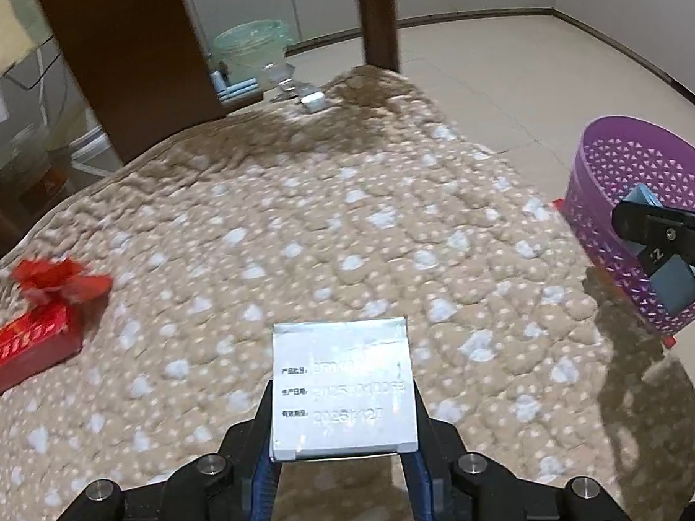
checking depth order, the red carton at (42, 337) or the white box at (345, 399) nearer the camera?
the white box
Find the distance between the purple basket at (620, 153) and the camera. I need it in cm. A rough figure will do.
32 centimetres
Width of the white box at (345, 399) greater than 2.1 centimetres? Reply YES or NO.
YES
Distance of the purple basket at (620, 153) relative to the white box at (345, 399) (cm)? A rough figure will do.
43 centimetres
